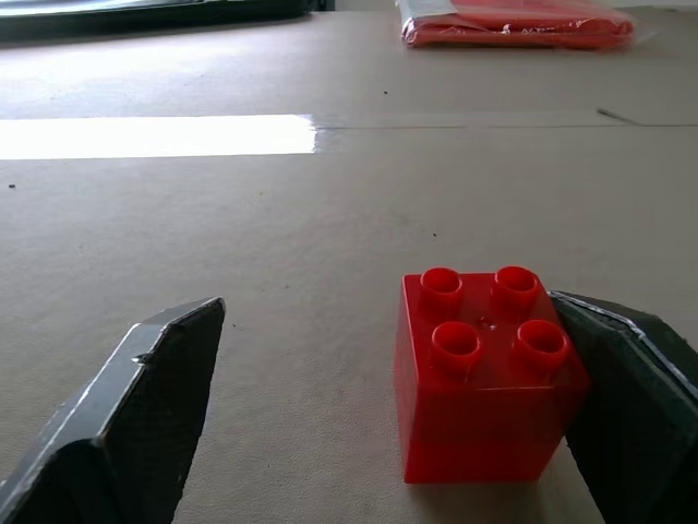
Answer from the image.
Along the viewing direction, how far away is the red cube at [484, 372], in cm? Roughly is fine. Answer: Looks like 7 centimetres.
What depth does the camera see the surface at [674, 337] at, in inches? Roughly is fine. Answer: It's 3 inches away.
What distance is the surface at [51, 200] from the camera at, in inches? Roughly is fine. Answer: Somewhere near 8 inches.
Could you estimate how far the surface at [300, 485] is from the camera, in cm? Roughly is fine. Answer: Maybe 10 centimetres.
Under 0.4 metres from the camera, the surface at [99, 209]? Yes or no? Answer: yes
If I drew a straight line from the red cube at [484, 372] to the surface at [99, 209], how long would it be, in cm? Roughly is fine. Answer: Just about 18 centimetres.
